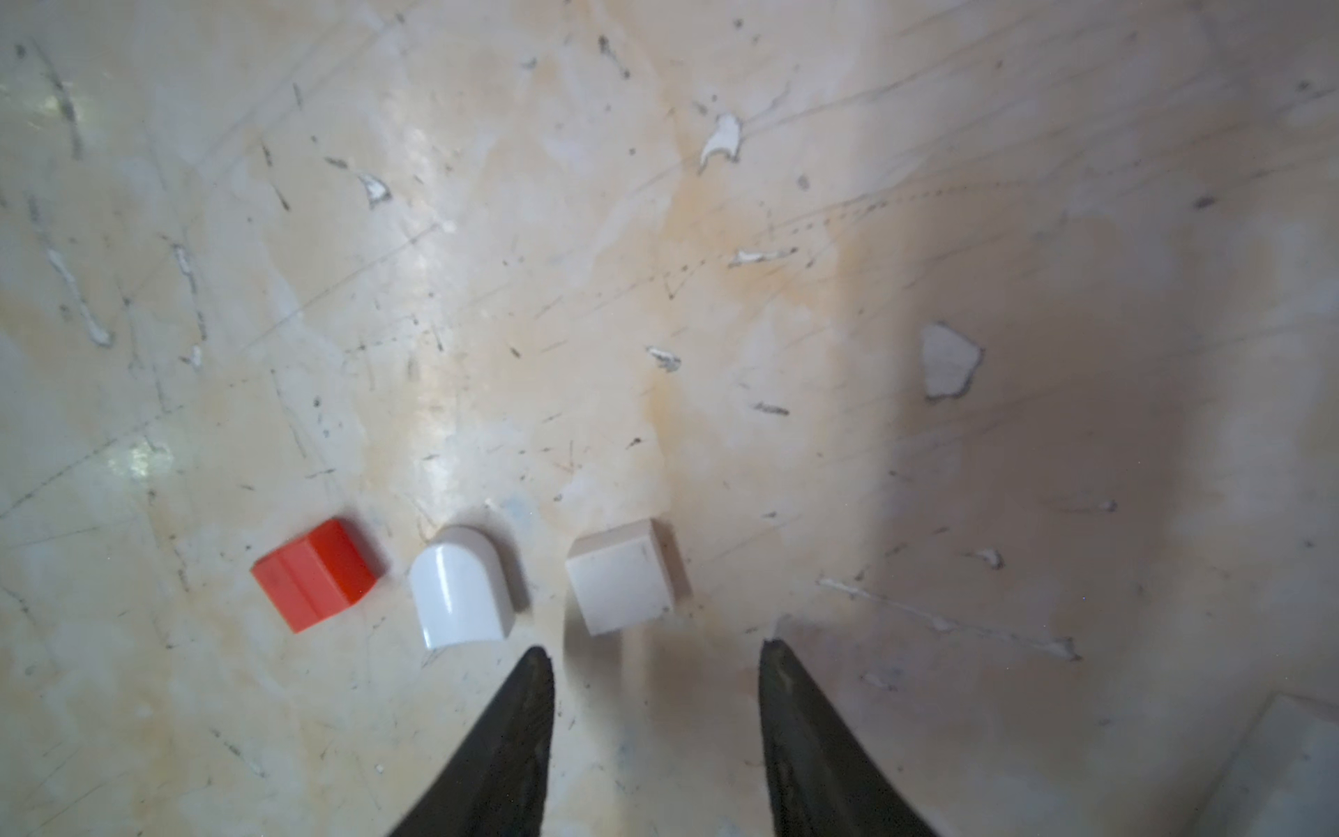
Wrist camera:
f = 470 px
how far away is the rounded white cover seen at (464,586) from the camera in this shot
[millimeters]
93 millimeters

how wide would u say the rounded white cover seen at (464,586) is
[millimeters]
18 millimeters

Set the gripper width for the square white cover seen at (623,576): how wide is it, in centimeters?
1.9 centimeters

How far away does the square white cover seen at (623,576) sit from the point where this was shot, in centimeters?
9.1 centimeters

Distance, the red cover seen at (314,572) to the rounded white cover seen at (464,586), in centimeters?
3.0 centimeters

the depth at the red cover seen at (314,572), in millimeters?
93 millimeters

